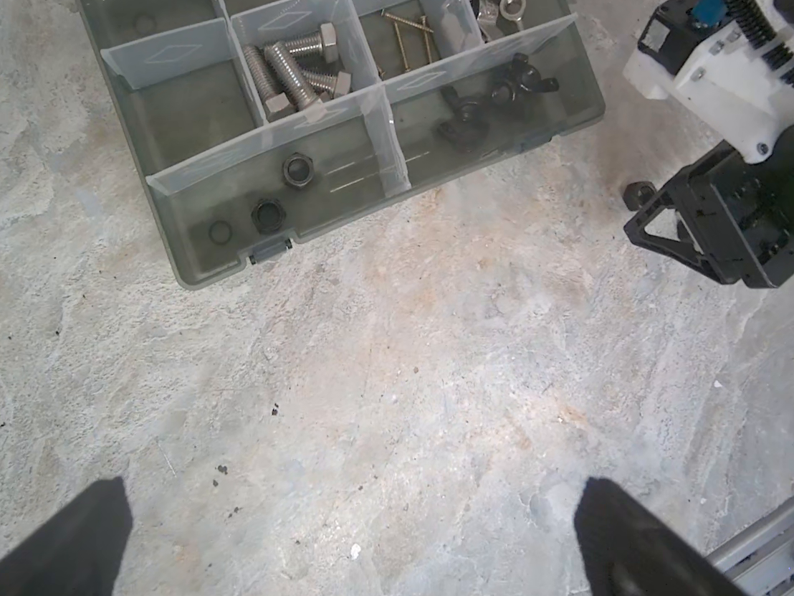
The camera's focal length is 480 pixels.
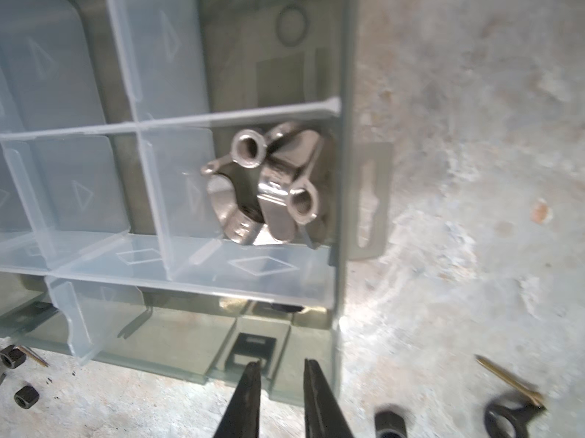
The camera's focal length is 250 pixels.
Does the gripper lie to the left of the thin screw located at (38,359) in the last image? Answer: nope
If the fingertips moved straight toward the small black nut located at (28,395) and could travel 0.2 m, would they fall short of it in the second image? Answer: yep
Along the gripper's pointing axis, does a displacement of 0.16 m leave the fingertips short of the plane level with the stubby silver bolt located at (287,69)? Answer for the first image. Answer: yep
